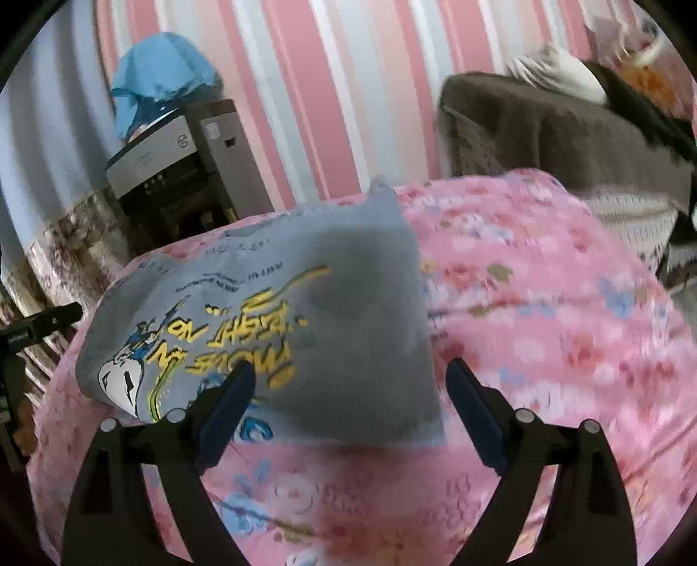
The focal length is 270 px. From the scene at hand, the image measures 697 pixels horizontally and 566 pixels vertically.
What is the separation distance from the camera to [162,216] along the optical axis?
620 mm

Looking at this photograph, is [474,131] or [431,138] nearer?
[474,131]

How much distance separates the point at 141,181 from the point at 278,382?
2.370 ft

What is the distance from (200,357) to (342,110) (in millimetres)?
806

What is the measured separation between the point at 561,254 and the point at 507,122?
1.046 feet

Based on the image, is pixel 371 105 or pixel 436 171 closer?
pixel 371 105

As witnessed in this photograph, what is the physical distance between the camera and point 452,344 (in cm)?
17.9

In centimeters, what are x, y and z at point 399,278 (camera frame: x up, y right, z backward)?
(0.5, 3.5, -18.6)

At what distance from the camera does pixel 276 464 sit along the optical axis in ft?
0.468

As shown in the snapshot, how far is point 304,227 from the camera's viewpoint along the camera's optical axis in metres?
0.242

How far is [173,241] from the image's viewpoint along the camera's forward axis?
71.3 cm

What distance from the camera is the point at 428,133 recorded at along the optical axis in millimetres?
743

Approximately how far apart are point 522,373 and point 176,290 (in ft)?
1.166

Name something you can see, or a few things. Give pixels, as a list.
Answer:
- blue cloth (161, 83)
- brown sofa (558, 126)

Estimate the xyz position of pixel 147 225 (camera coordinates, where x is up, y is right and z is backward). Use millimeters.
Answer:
(179, -604, -618)

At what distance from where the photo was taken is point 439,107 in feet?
2.227

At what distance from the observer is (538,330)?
158 millimetres

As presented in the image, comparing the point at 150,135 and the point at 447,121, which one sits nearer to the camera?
the point at 150,135
